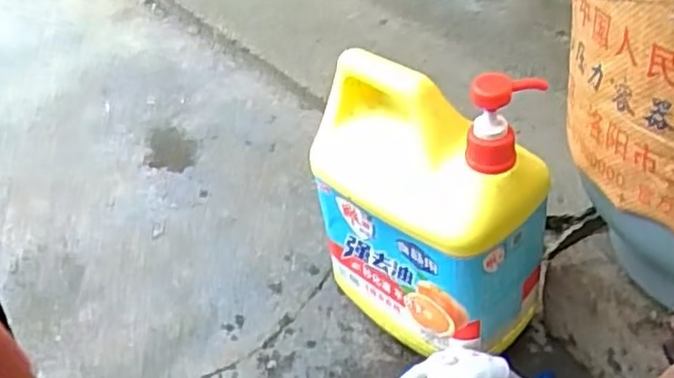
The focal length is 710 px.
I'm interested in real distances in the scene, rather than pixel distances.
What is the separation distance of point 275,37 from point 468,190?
2.534 feet

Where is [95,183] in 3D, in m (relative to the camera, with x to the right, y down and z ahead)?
(-0.339, -0.007, 0.992)

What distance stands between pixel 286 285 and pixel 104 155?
0.40 metres

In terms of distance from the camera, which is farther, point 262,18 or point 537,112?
point 262,18

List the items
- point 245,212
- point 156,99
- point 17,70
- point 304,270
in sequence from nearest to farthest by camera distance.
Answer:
1. point 304,270
2. point 245,212
3. point 156,99
4. point 17,70

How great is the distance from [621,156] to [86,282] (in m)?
0.64

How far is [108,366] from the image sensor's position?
2.463 ft

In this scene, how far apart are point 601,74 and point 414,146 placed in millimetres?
163

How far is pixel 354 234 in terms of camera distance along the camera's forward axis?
2.147 ft

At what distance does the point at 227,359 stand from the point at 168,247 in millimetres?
199

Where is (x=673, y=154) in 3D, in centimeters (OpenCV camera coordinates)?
(21.0, -2.1, 44.0)

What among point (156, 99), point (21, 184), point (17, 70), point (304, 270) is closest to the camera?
point (304, 270)

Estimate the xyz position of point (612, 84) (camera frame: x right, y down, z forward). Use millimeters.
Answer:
(179, -68, 460)

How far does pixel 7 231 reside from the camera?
36.58 inches

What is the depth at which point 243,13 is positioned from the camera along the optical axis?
4.166 ft

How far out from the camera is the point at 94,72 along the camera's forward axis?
4.025 feet

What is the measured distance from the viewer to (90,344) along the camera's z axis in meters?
0.78

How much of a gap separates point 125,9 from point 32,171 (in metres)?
0.51

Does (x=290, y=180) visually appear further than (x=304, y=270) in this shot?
Yes

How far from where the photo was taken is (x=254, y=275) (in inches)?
32.44

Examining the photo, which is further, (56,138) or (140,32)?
(140,32)

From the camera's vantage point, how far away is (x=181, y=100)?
1128 millimetres

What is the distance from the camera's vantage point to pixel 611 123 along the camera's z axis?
1.555 ft
